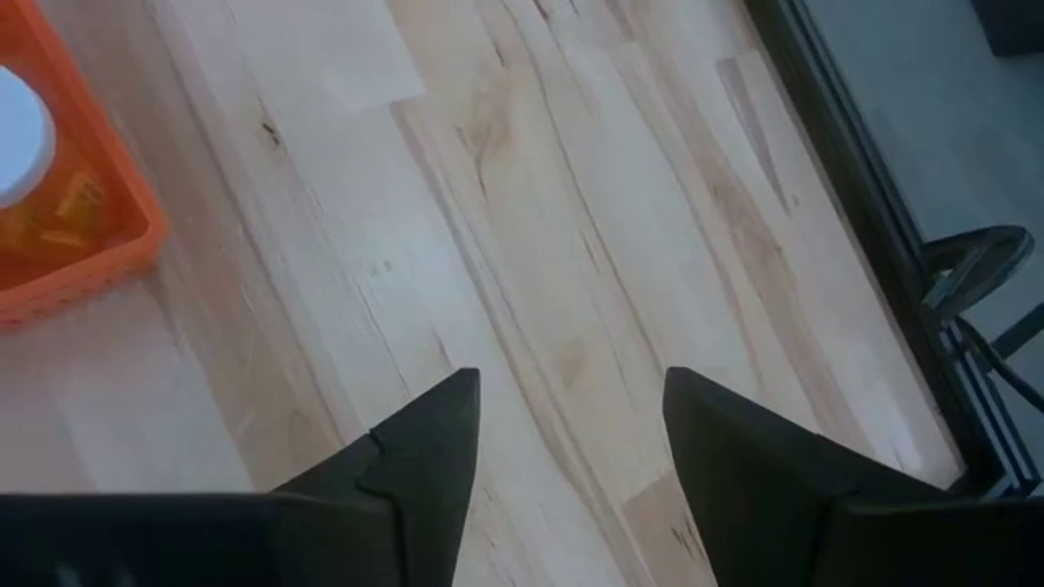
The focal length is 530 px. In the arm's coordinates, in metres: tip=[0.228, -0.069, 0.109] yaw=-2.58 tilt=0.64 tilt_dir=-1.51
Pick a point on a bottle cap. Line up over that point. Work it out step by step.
Bottle cap: pixel (26, 124)
Going straight down, the gripper lands at: (449, 391)
Error right in the image ≈ -0.127 m
Error up in the image ≈ 0.065 m
Image right, in the arm's axes = (cos(yaw), sin(yaw)) = (cos(-2.58), sin(-2.58)) = (-0.846, -0.533)
Image up, in the arm's axes = (-sin(yaw), cos(yaw)) = (0.533, -0.846)
Move = error right × image right + error up × image up = -0.127 × (-0.846, -0.533) + 0.065 × (0.533, -0.846) = (0.142, 0.013) m
New position = tip + move = (0.228, -0.069) + (0.142, 0.013) = (0.370, -0.056) m
Length of the move = √(0.142² + 0.013²) = 0.143 m
Lined up already (within 0.02 m)? 0.143 ≥ 0.02, so no
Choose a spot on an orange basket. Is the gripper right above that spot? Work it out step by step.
Orange basket: pixel (41, 287)
Going straight down, the gripper lands at: (449, 391)
Error right in the image ≈ -0.122 m
Error up in the image ≈ 0.025 m
Image right, in the arm's axes = (cos(yaw), sin(yaw)) = (cos(-2.58), sin(-2.58)) = (-0.846, -0.533)
Image up, in the arm's axes = (-sin(yaw), cos(yaw)) = (0.533, -0.846)
Move = error right × image right + error up × image up = -0.122 × (-0.846, -0.533) + 0.025 × (0.533, -0.846) = (0.117, 0.044) m
New position = tip + move = (0.228, -0.069) + (0.117, 0.044) = (0.345, -0.025) m
Length of the move = √(0.117² + 0.044²) = 0.125 m
Lined up (within 0.02 m)? 0.125 ≥ 0.02, so no
